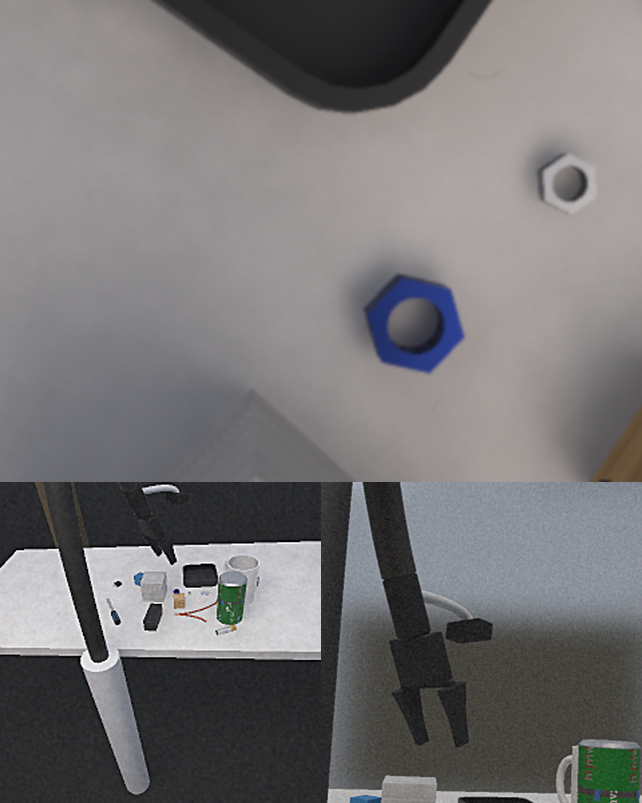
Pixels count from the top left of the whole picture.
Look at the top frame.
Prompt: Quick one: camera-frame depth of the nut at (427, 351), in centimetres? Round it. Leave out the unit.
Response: 23

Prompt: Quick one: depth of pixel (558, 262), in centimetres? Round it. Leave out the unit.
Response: 24

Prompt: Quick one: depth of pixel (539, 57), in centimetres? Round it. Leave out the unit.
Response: 24

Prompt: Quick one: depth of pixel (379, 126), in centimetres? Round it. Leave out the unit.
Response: 24

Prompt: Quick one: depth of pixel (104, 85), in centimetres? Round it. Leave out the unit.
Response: 23

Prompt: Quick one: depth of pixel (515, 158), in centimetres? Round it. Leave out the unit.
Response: 24

